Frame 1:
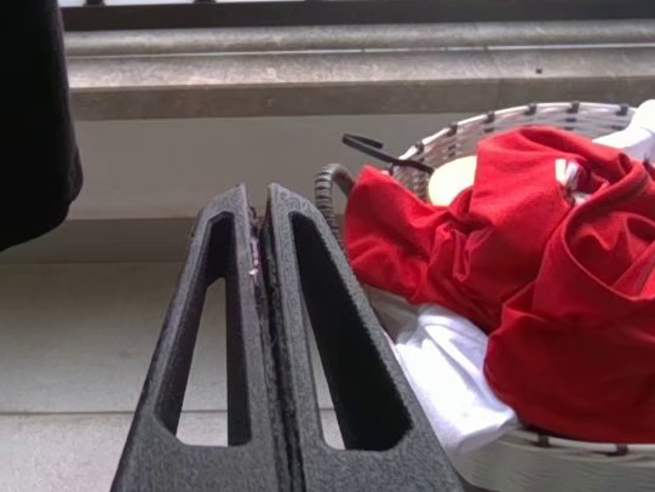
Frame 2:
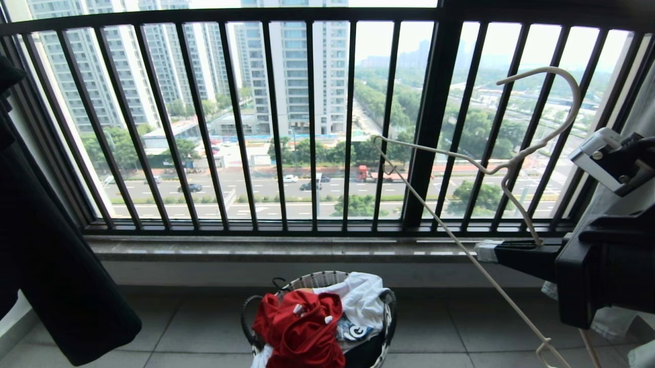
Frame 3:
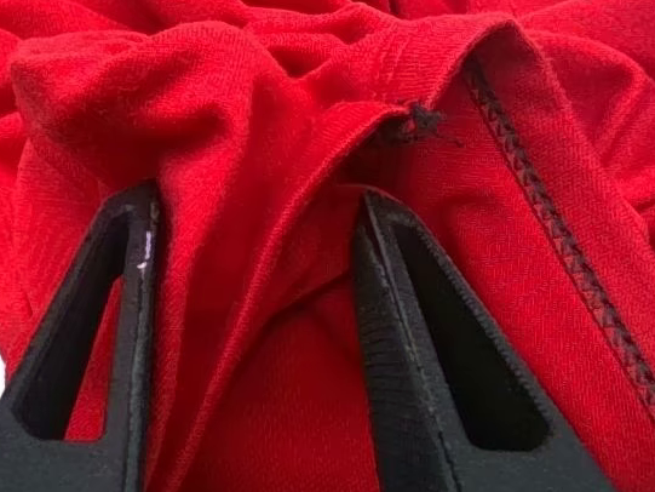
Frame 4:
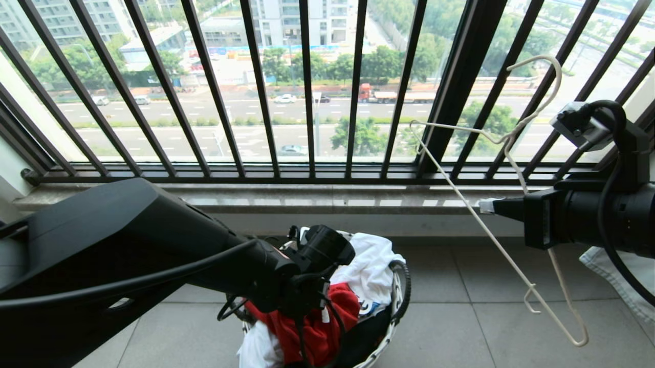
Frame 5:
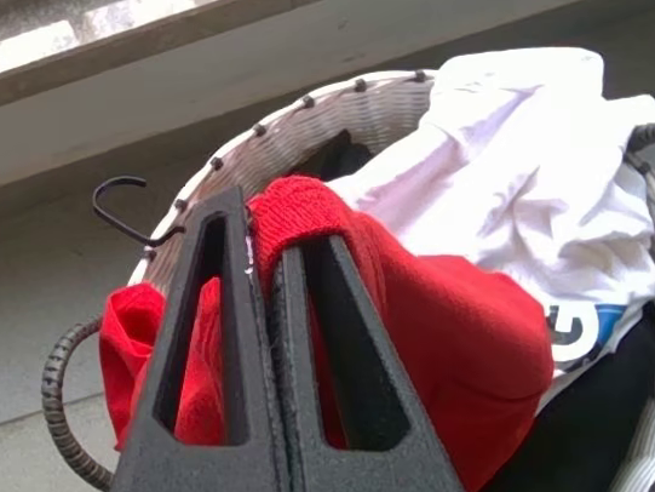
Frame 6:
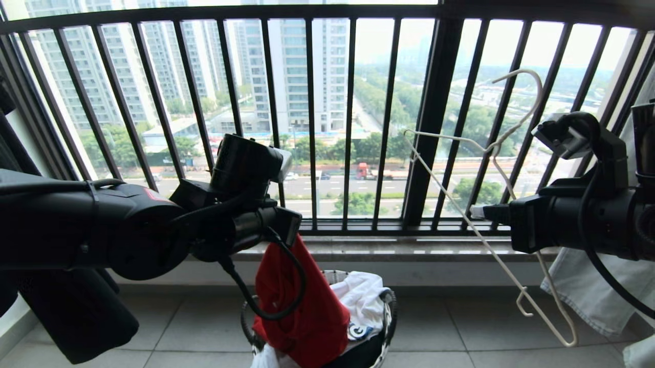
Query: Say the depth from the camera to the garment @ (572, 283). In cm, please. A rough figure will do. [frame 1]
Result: 48 centimeters
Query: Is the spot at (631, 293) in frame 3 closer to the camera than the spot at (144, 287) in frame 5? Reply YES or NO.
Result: YES
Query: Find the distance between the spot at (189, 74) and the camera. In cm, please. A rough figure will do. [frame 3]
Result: 11 centimeters
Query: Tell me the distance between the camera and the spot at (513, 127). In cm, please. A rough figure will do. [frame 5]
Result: 54 centimeters
